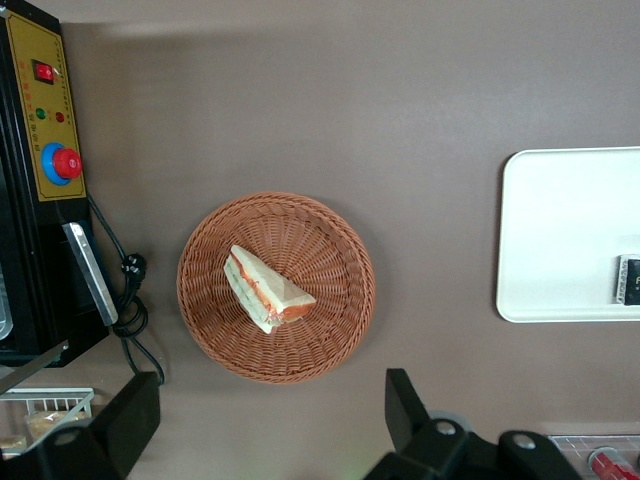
How far does the camera sit from the tray at pixel (x=560, y=240)?
Options: 32.4 centimetres | 58.5 centimetres
Answer: 58.5 centimetres
i need the depth for the basket at pixel (x=330, y=340)
Options: 28.1 centimetres | 60.8 centimetres
Answer: 60.8 centimetres
Is the spot at pixel (x=355, y=310) more than 90 centimetres from where the picture was taken?
Options: Yes | No
Answer: No
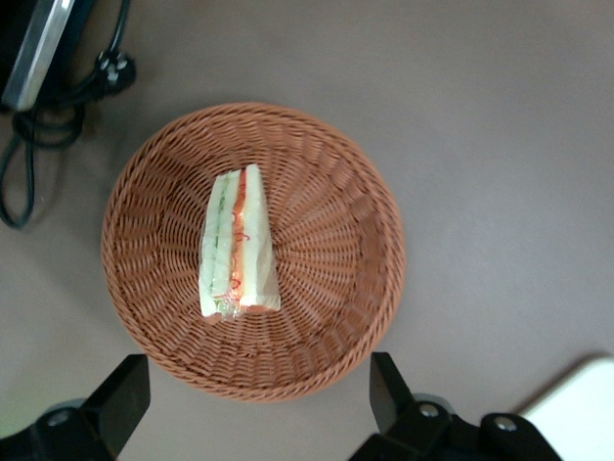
How far does the camera sit from the unlabelled triangular white-bread sandwich at pixel (x=238, y=245)?
Options: 62.8 centimetres | 32.6 centimetres
Answer: 32.6 centimetres
i need the depth for the spot at pixel (x=184, y=304)
Options: 28.9 centimetres | 87.1 centimetres | 60.3 centimetres | 41.8 centimetres
Answer: 41.8 centimetres
Is the spot at pixel (x=429, y=70) more than 90 centimetres from where the picture was taken?
Options: No | Yes
Answer: No
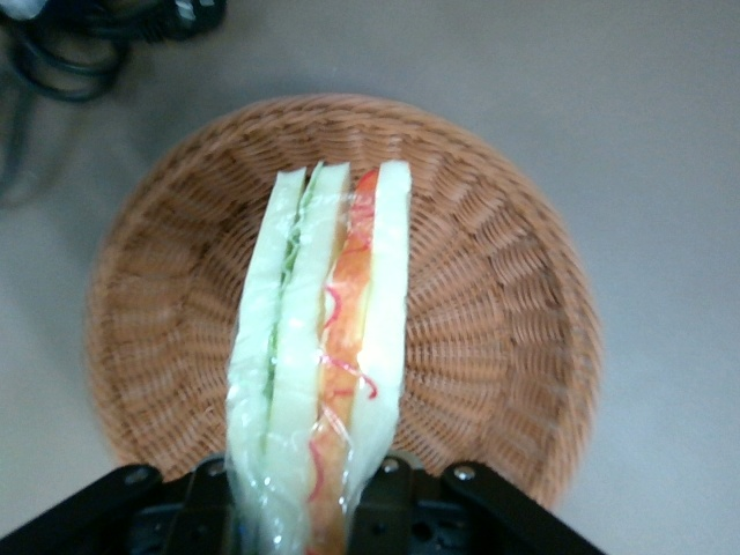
How far does the camera sit from the spot at pixel (x=512, y=78)?
Options: 27.4 centimetres | 45.4 centimetres
Answer: 27.4 centimetres
i need the depth for the round reddish-brown basket at pixel (x=486, y=289)
Options: 49.5 centimetres | 28.1 centimetres
Answer: 28.1 centimetres
Is the sandwich at pixel (x=324, y=347) more than 5.4 centimetres from where the picture was taken?
Options: Yes | No
Answer: Yes
